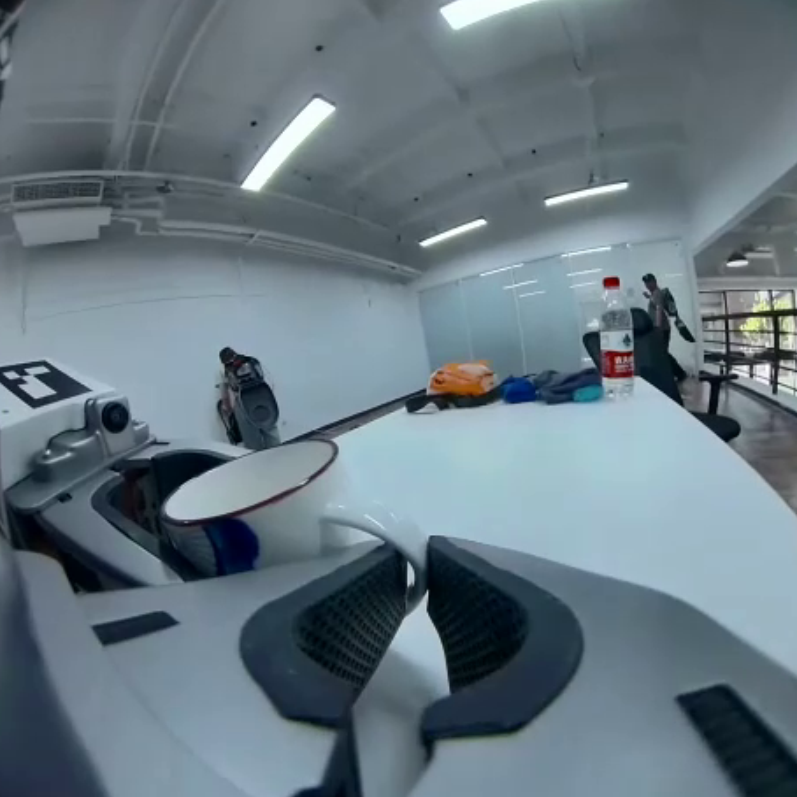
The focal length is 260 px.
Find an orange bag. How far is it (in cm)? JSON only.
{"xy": [471, 380], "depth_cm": 59.3}
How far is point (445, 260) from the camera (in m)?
5.309
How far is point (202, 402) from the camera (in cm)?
270.0
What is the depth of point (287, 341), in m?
3.596
